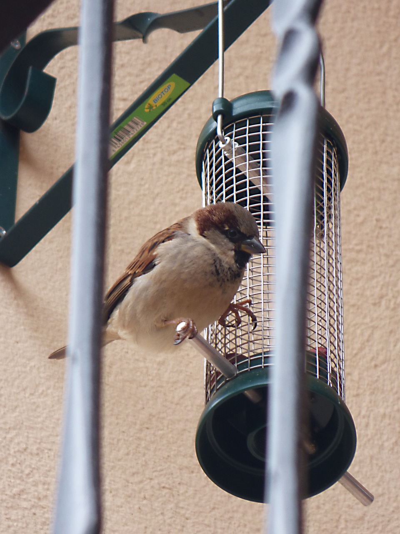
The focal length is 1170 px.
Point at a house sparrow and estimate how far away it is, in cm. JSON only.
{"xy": [182, 279], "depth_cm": 63.2}
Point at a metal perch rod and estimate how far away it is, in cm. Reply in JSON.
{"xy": [356, 489], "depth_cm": 57.1}
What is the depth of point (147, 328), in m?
0.65
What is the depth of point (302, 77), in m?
0.31
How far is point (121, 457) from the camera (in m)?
0.73
